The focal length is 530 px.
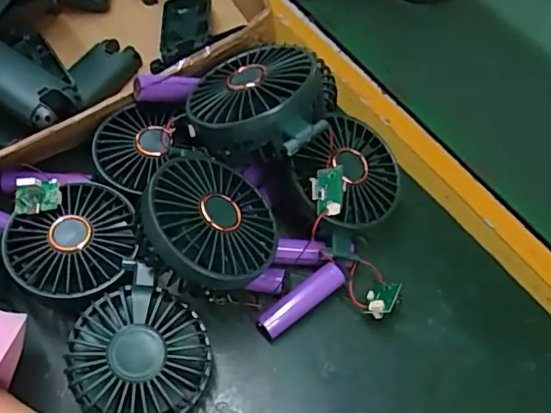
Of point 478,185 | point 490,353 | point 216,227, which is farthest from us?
point 478,185

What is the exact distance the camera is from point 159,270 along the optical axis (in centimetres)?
33.1

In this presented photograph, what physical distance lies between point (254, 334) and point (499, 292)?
0.596 feet

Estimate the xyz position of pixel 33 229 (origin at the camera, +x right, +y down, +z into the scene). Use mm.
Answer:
(-159, 17, 352)

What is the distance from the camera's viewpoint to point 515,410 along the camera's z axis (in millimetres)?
337

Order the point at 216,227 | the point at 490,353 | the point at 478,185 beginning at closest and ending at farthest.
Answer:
the point at 216,227, the point at 490,353, the point at 478,185

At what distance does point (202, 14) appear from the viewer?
1.619 ft

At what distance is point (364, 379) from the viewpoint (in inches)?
13.99

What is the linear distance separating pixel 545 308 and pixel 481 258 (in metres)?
0.057

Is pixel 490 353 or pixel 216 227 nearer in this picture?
pixel 216 227

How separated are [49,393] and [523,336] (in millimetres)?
327

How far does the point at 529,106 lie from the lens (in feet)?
1.718

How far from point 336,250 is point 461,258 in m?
0.106

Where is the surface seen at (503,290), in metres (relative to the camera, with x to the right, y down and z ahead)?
(0.168, 0.064, 0.385)

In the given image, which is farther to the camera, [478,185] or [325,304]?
[478,185]

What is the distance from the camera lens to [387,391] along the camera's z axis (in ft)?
1.150

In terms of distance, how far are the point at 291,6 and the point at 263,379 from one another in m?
0.374

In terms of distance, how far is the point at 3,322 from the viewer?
0.314 m

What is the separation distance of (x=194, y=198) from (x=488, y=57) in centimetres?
35.1

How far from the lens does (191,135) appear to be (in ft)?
1.265

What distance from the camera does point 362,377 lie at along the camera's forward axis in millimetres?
356

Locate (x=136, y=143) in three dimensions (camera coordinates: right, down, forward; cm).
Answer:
(-10.0, -4.2, 39.6)
